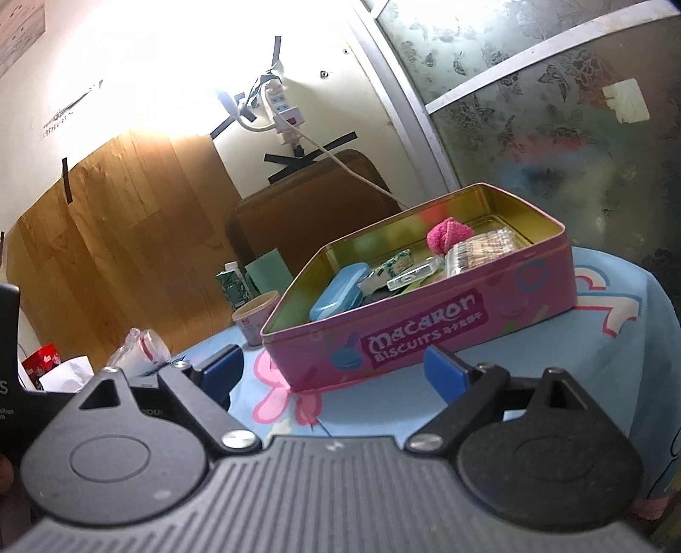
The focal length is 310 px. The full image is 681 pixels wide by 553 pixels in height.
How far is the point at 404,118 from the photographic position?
0.68 meters

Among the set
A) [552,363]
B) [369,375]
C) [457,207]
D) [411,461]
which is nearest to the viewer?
[411,461]

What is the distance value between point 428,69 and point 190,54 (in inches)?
22.53

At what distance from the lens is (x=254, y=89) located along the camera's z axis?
0.61 metres

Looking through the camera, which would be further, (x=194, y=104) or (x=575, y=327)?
(x=194, y=104)

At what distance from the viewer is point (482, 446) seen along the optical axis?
0.05 m

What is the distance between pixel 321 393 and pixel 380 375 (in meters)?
0.06

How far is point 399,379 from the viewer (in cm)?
25.7

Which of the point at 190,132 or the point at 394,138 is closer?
the point at 190,132

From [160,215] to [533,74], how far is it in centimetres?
77.0

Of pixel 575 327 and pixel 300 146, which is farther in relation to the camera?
pixel 300 146

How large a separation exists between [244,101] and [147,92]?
0.26 meters

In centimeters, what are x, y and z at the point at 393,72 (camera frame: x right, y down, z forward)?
(14.7, -48.5, 64.5)

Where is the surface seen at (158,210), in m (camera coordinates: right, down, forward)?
(-0.395, -0.142, 0.636)

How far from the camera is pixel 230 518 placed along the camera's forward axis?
0.04m

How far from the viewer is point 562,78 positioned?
28.1 cm

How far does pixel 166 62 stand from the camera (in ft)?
1.92

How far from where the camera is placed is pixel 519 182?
19.40 inches

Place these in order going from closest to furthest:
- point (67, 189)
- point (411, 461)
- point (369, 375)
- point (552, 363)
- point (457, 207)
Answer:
point (411, 461)
point (552, 363)
point (369, 375)
point (457, 207)
point (67, 189)

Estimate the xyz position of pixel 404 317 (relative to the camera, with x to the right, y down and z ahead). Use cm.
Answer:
(5.8, 3.5, 24.8)

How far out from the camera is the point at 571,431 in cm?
4.8

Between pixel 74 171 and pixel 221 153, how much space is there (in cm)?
40.9

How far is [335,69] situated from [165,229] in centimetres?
56.1
